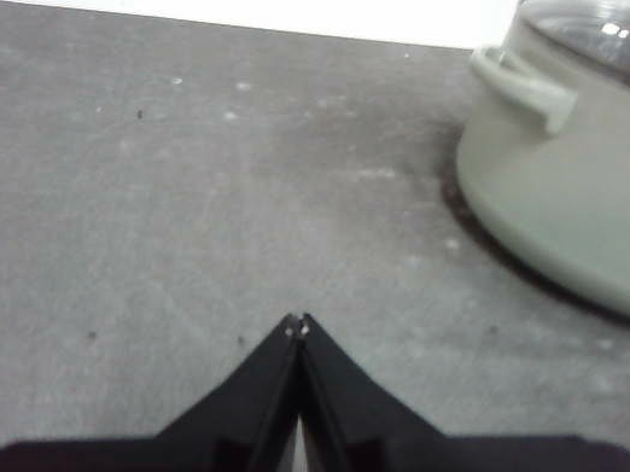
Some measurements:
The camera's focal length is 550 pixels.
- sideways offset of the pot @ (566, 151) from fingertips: Right 14.8 cm
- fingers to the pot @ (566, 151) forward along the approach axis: 18.2 cm
